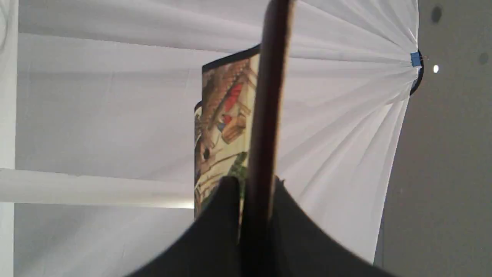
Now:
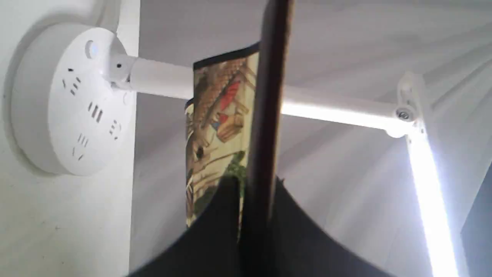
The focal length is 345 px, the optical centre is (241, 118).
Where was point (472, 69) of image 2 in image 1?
[352, 126]
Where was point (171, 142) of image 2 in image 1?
[76, 228]
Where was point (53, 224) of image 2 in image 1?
out of view
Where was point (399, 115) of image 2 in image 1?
hidden
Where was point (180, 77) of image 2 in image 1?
[43, 185]
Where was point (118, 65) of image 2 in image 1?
out of view
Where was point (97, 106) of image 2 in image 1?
out of view
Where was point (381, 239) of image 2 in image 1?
out of view
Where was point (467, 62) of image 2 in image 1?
[347, 121]
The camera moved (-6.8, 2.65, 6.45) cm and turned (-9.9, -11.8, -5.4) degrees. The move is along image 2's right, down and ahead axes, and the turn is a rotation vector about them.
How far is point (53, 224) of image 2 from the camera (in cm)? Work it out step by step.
In image 1: out of view, so can't triangulate
Depth by eye ≈ 33.6 cm
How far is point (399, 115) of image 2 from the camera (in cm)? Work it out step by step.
In image 1: hidden, so can't triangulate
Depth by eye ≈ 30.2 cm
